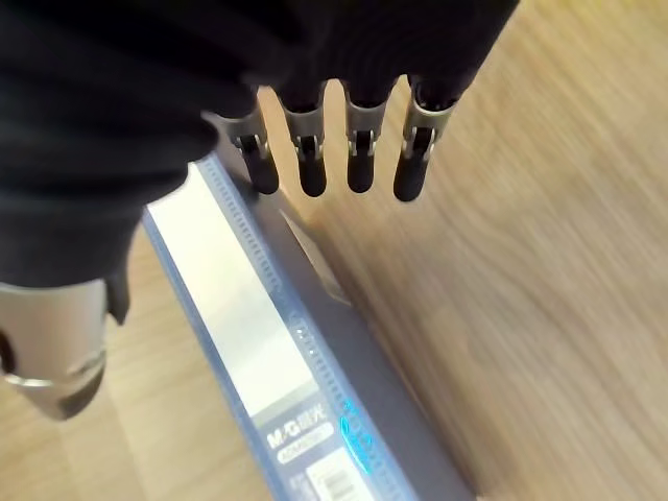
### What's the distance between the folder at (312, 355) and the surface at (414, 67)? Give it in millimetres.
91 millimetres

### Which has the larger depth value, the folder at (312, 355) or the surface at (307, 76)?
the folder at (312, 355)

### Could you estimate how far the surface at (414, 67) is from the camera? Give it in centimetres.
6.1 centimetres

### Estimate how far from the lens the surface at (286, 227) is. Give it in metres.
0.156 metres

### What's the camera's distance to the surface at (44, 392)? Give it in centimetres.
9.1 centimetres

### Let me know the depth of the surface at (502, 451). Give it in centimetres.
19.3 centimetres

